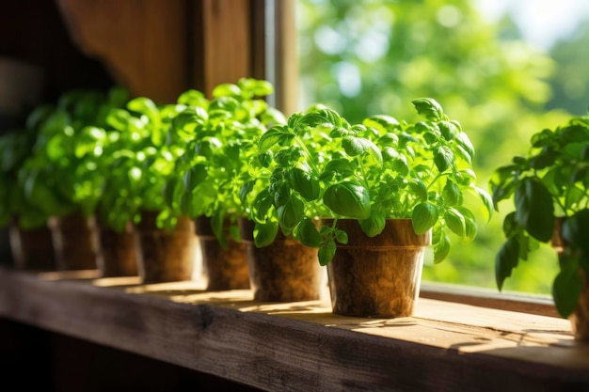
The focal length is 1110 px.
Which sits in front relative to the camera, the leafy herb plant at pixel 365,177 or the green leaf at pixel 534,209?
green leaf
Quick one: is the clay flower pot at pixel 377,270 under 20 centimetres wide? Reply YES or NO.
YES
Could you tell me how far apart the terracotta pot at pixel 583,298 and the green leaf at pixel 534,209 really are in cm? Round it. Number only.
9
what length is the terracotta pot at pixel 583,298
I need it in cm. Round it. Number only.
11
What is the distance between the clay flower pot at pixel 377,270 and the leafy herb plant at pixel 365,177, measured point to point in cm? Round it. Number only.
9
Guess how far the terracotta pot at pixel 583,298 is from the lens. I need it in cm. Round it. Number only.
97
Next: overall length of the leafy herb plant at pixel 365,177. I need it in cm. Round it. Number only.
22
